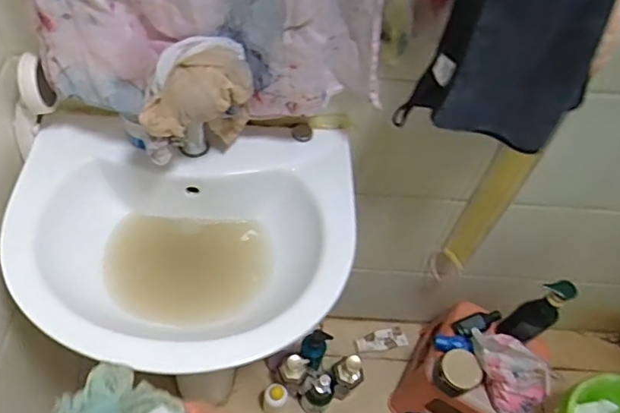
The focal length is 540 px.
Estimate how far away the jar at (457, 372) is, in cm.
121.3
